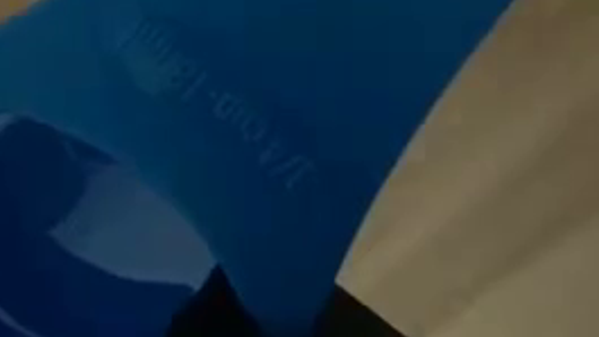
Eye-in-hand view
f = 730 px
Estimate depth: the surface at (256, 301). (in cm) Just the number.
8.5

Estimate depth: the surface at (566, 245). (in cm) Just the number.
15.4

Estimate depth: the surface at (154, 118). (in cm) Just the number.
7.9

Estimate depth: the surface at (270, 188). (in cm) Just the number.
8.3

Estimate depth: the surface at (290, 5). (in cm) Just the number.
7.8

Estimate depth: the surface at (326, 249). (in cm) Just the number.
8.5

